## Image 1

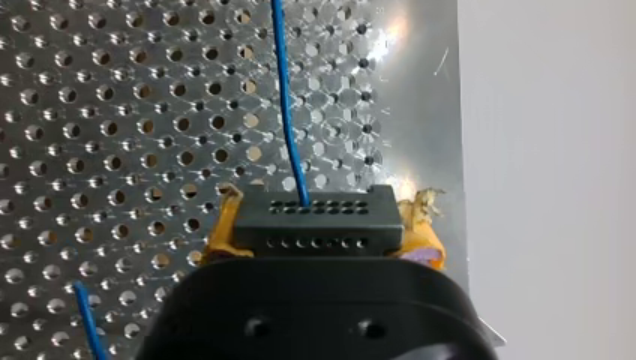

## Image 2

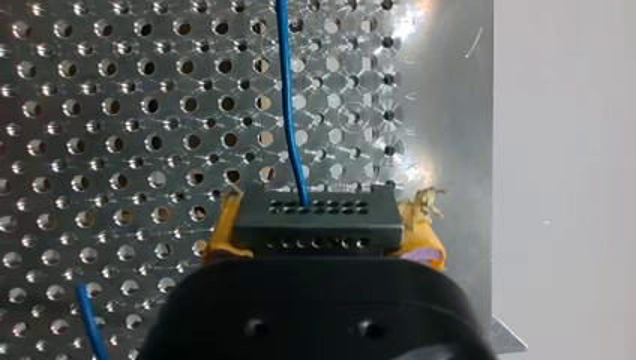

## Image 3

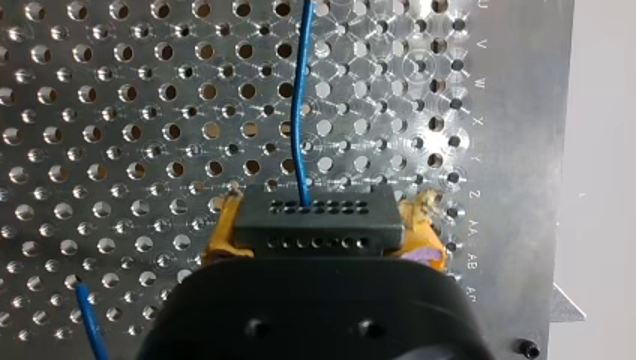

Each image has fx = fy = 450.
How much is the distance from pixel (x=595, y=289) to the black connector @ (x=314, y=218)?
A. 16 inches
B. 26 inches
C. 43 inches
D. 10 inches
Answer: D
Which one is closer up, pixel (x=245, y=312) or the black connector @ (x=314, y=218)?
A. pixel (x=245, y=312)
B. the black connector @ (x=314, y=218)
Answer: A
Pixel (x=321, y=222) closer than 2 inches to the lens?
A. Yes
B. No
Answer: B
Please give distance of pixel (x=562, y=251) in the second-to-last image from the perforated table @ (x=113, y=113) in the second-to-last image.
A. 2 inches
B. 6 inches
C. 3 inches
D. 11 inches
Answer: D
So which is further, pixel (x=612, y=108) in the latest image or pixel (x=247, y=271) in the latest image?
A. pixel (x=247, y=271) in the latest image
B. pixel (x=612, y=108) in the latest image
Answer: B
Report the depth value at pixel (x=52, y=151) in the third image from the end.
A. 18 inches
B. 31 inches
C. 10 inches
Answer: C
